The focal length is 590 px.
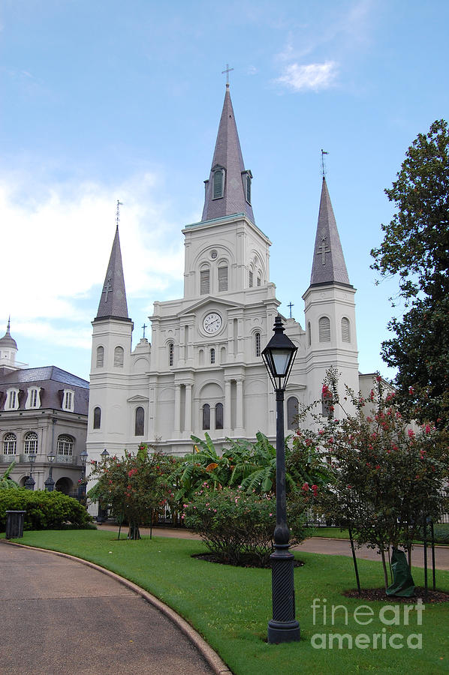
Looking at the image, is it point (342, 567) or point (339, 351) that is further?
point (339, 351)

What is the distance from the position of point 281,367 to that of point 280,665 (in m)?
3.93

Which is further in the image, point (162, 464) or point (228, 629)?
point (162, 464)

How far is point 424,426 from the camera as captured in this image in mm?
11148

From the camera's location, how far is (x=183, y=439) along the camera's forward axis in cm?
4278

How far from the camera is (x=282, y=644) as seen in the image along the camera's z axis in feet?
24.7

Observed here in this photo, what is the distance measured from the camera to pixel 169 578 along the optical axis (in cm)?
1230

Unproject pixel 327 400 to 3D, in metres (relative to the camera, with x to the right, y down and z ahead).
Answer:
(1.99, 1.22, 11.43)

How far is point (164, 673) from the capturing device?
6785 mm

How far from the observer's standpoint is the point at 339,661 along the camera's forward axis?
6.87m

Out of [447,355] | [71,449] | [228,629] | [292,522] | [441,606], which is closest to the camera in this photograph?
[228,629]

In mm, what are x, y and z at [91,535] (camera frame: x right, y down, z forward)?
(-5154, 7652, 22938)

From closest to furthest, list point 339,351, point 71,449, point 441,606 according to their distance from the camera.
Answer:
point 441,606
point 339,351
point 71,449

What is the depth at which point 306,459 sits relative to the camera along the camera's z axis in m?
15.5

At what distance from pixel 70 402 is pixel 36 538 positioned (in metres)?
33.2

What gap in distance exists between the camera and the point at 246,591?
1102 centimetres

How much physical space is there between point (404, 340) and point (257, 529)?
8.81 m

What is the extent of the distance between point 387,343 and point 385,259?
116 inches

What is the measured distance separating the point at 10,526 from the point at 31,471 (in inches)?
1088

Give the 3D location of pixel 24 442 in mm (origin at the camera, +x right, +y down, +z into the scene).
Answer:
(-17186, 8996, 50938)

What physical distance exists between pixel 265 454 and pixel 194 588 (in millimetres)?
12303

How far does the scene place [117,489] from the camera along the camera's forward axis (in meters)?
21.1

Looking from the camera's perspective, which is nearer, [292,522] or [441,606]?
[441,606]
